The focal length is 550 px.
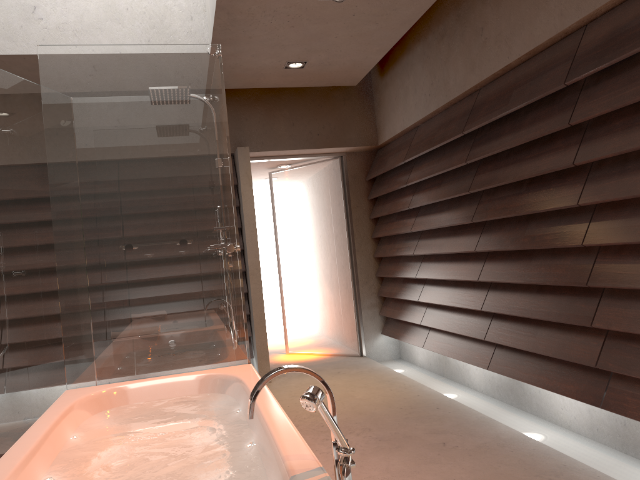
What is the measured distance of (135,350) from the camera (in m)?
2.78

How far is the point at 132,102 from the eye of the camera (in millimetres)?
2833

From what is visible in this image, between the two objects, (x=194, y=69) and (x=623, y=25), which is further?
(x=194, y=69)

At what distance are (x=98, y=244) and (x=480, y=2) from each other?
8.56 feet

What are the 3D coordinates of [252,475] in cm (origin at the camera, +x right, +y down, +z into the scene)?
(-19, 68, 160)

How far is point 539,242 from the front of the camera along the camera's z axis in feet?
9.54

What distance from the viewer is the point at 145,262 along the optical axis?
2.81 m

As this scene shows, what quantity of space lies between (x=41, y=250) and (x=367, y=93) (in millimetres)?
3255

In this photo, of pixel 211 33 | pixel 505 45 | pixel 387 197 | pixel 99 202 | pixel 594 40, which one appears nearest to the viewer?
pixel 594 40

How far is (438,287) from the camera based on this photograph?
424cm

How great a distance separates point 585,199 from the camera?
2.54m

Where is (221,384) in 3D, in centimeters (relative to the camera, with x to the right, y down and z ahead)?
(-48, 70, 268)

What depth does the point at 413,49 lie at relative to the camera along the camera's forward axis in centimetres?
432

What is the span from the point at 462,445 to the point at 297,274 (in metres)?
3.24

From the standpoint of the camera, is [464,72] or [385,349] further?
[385,349]

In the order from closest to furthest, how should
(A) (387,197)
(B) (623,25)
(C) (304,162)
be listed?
(B) (623,25) < (A) (387,197) < (C) (304,162)

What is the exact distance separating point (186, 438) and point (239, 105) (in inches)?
139

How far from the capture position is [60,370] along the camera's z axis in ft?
10.6

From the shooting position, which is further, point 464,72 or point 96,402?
point 464,72

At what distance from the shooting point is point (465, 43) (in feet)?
11.7

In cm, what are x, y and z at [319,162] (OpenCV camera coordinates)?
(-1, -78, 560)

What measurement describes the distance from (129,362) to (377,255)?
300 centimetres

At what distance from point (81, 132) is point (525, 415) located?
299cm
